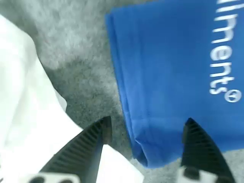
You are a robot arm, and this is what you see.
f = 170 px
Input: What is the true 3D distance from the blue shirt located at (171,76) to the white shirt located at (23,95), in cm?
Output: I'd say 12cm.
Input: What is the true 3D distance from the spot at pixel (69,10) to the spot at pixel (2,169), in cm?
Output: I'd say 12cm.
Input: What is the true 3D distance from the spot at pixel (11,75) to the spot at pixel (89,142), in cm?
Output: I'd say 7cm.
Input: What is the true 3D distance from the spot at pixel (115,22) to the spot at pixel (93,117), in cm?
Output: I'd say 9cm.
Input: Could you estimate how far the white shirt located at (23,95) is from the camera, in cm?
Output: That's 12cm.
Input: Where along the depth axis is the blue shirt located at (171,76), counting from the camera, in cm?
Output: It's about 15cm away.
